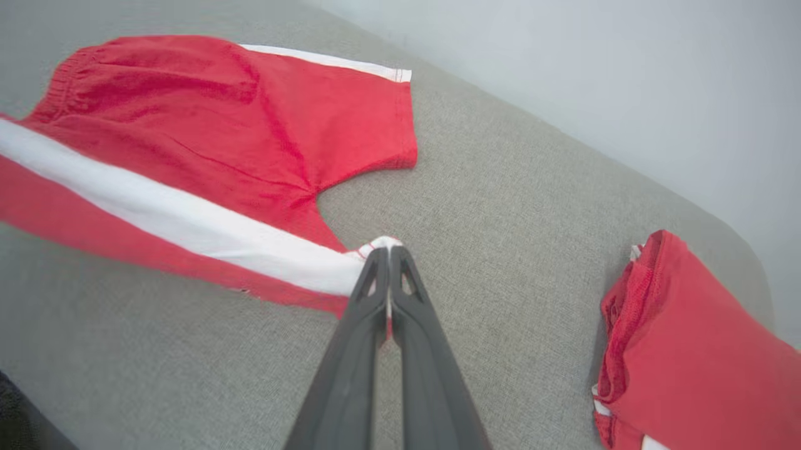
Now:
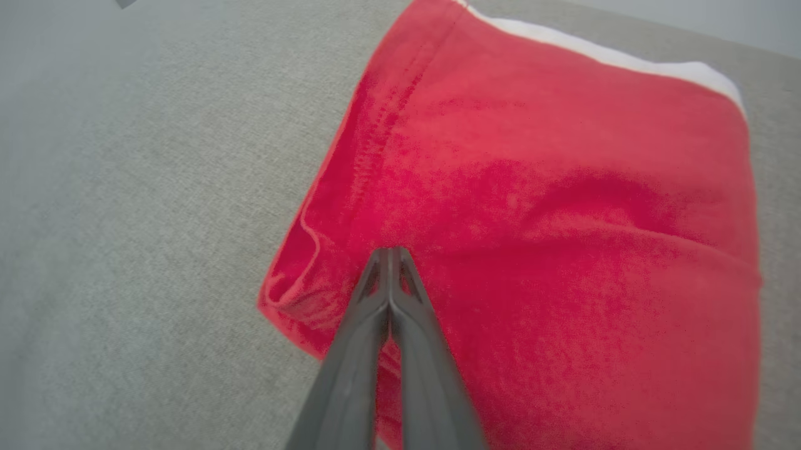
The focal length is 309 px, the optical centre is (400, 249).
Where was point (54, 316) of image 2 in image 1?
out of view
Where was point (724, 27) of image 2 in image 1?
[439, 84]
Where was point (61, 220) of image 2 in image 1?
out of view
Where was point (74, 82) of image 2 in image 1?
out of view
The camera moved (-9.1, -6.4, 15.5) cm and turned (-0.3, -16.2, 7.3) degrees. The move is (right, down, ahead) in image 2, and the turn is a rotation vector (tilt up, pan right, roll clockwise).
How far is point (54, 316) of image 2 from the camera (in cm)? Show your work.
Same point in image 1: out of view, so can't triangulate
Depth ≈ 17.3 cm
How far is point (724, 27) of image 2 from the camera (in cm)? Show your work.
Same point in image 1: (439, 84)
Lens distortion: too large to triangulate
Depth ≈ 18.5 cm
